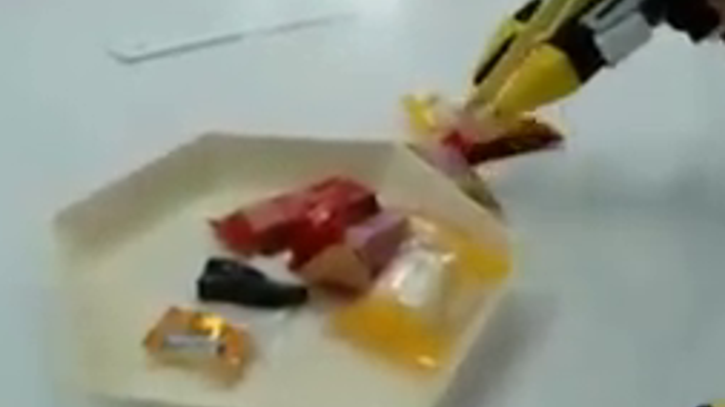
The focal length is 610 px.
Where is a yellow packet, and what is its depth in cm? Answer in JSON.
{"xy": [416, 310], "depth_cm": 24.3}
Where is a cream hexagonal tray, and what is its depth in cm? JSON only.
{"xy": [138, 239], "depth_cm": 30.5}
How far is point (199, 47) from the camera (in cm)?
60.3
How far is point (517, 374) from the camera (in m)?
0.242
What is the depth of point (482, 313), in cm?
23.6
